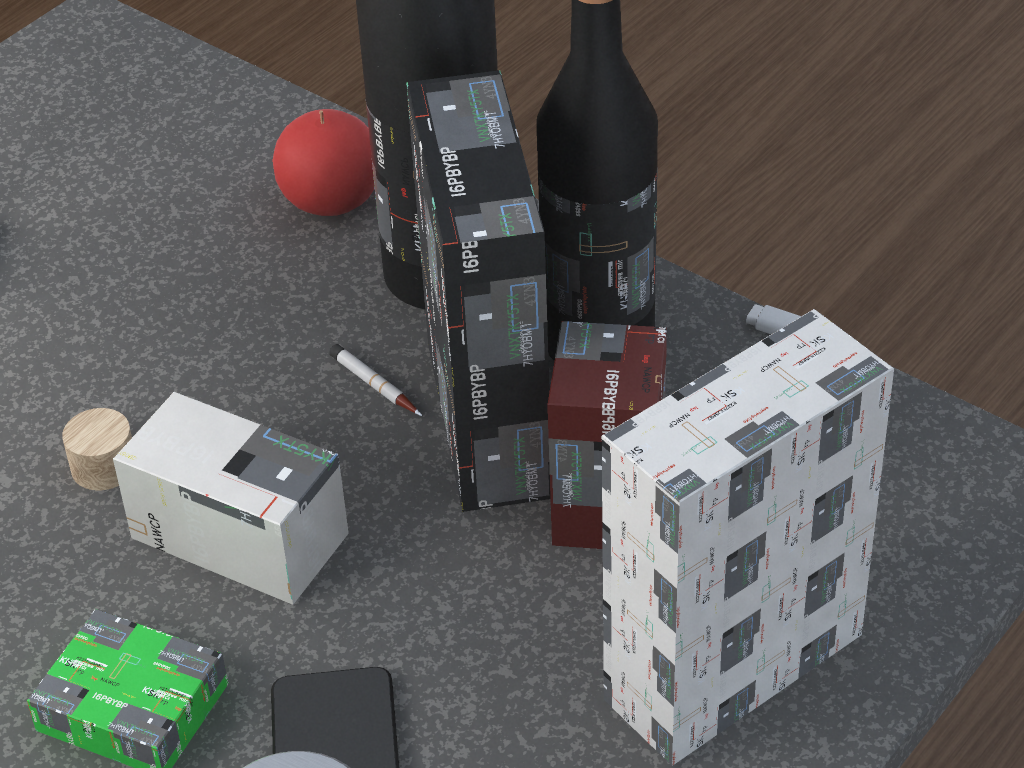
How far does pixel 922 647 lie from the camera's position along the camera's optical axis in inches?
51.24

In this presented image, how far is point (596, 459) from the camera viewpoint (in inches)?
51.50

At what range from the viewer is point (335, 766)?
108.6cm

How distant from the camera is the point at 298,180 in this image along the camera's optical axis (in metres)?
1.56

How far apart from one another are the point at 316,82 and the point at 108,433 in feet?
5.39

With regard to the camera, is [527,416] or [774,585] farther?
[527,416]

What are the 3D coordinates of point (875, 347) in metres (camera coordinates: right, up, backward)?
(0.427, 0.043, -2.580)

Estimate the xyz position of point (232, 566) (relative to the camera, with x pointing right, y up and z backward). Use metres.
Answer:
(-0.171, -0.112, -1.346)

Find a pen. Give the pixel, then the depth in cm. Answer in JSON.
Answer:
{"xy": [371, 378], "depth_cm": 146.9}

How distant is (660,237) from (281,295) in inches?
49.04

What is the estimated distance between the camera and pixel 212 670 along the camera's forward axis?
127.2 cm

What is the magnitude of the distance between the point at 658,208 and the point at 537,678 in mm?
1541

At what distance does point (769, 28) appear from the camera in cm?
304.2

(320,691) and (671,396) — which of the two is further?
(320,691)

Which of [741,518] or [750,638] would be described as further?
[750,638]

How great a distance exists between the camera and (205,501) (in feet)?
4.31

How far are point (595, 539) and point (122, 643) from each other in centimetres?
29.4

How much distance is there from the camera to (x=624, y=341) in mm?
1316
